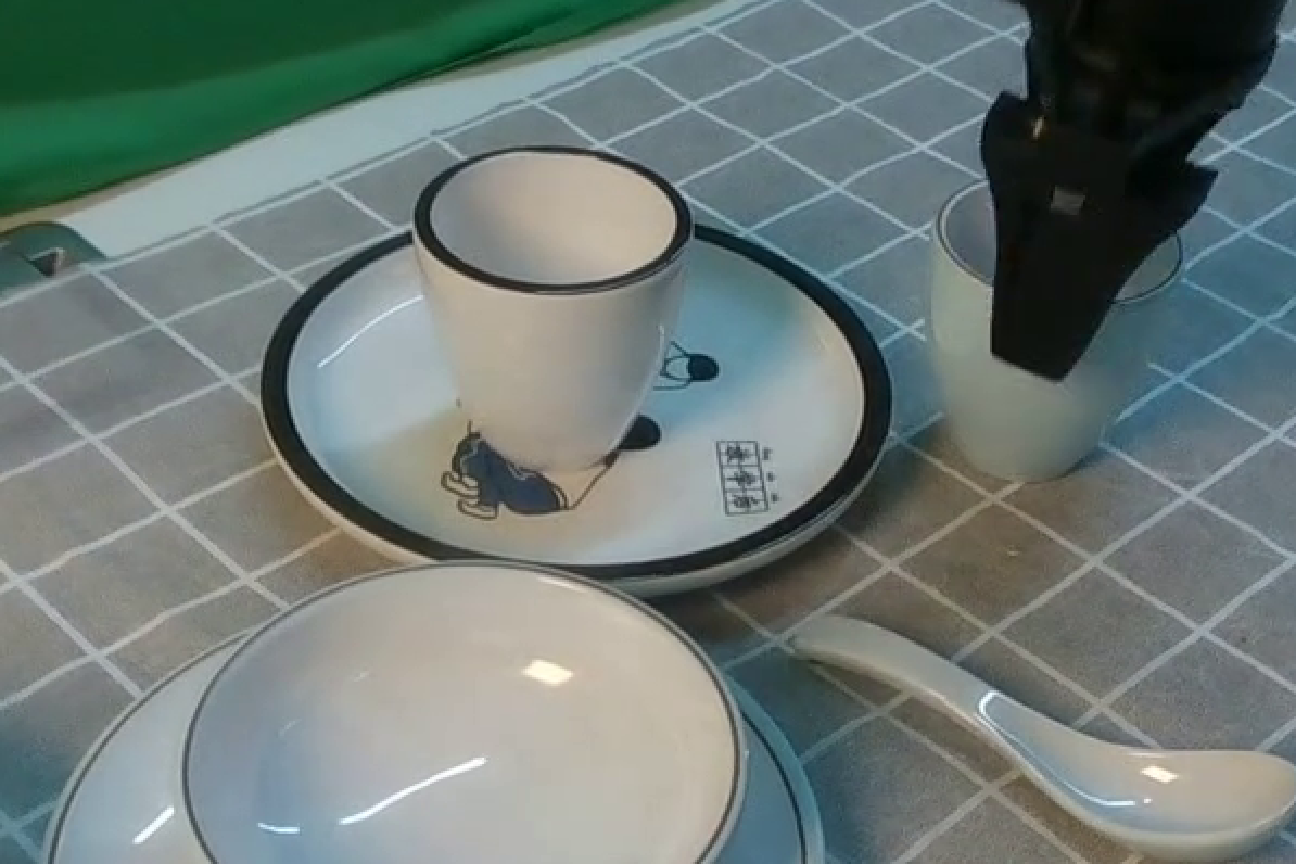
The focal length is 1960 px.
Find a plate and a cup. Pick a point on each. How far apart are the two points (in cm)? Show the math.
Plate: at (737, 474), depth ~ 59.4 cm
Cup: at (554, 231), depth ~ 56.7 cm
Gap in the image plane ~ 8.6 cm
Depth gap = 59.4 - 56.7 = 2.7 cm
Straight-line distance = sqrt(gap in the image plane**2 + depth gap**2) = sqrt(8.6**2 + 2.7**2) = 9.0 cm
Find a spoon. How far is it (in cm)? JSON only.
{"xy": [1190, 806], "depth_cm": 49.9}
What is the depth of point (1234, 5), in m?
0.450
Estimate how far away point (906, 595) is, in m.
0.567
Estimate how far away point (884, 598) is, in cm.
56.7
